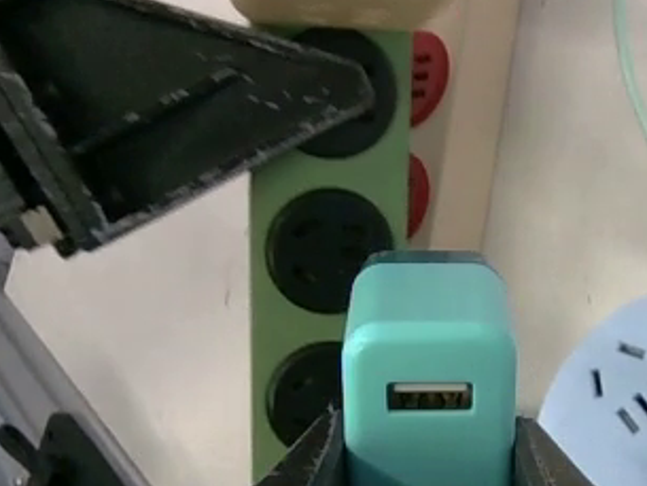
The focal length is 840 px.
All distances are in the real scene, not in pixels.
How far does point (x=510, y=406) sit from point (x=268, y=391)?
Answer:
Around 13.5 cm.
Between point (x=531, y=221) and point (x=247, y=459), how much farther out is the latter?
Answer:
Around 9.9 cm deeper.
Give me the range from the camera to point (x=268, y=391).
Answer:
The camera is 24.7 cm from point (x=268, y=391).
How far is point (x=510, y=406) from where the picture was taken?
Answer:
Roughly 12.1 cm.
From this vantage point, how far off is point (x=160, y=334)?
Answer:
46.9 cm from the camera.
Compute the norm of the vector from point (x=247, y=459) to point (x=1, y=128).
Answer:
Around 21.8 cm, point to point.
